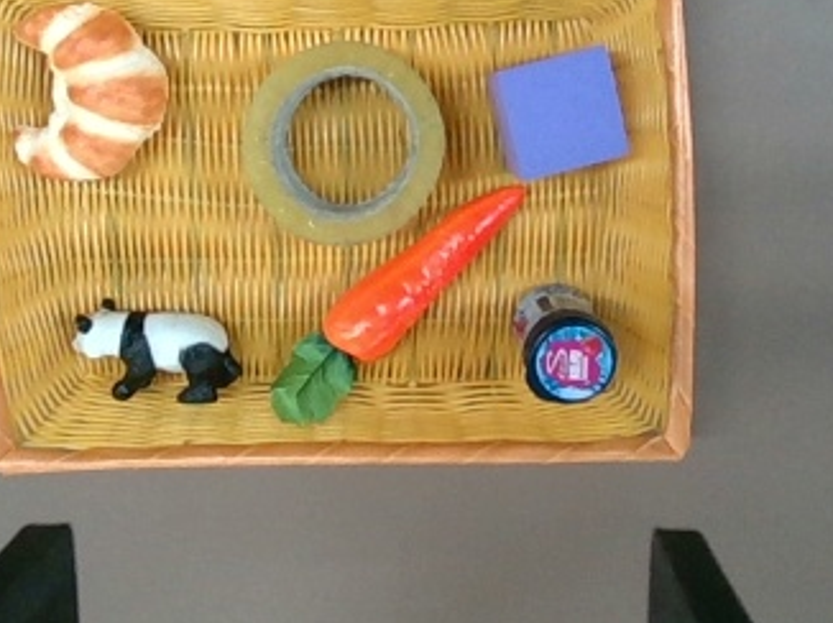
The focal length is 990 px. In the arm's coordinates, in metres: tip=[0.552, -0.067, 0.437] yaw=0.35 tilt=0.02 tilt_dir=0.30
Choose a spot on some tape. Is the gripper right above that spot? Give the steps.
Tape: at (318, 218)
Going straight down, the gripper lands at: (396, 260)
Gap right in the image ≈ -0.042 m
Gap up in the image ≈ 0.028 m
Image right, in the arm's axes = (cos(yaw), sin(yaw)) = (cos(0.35), sin(0.35)) = (0.939, 0.343)
Image up, in the arm's axes = (-sin(yaw), cos(yaw)) = (-0.343, 0.939)
Move = gap right × image right + gap up × image up = -0.042 × (0.939, 0.343) + 0.028 × (-0.343, 0.939) = (-0.049, 0.012) m
New position = tip + move = (0.552, -0.067) + (-0.049, 0.012) = (0.503, -0.055) m
Length of the move = √((-0.049)² + 0.012²) = 0.050 m
Lined up (within 0.02 m)? 0.050 ≥ 0.02, so no
